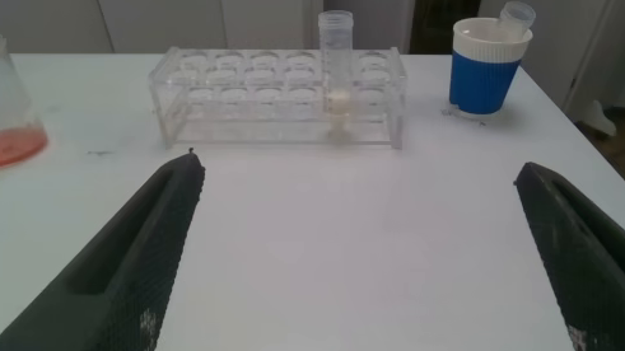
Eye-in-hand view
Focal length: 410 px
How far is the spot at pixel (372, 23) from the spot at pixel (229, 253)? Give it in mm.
Around 1087 millimeters.
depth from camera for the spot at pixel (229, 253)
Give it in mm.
Around 309 millimeters.
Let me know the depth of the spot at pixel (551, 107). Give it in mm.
Around 473 millimeters.
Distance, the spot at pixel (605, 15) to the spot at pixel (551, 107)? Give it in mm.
Around 1177 millimeters.
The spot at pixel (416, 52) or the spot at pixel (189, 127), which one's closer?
The spot at pixel (189, 127).
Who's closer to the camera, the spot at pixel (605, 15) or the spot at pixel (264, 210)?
The spot at pixel (264, 210).
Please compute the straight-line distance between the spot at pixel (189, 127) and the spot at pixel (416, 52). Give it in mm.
Around 2209 millimeters.
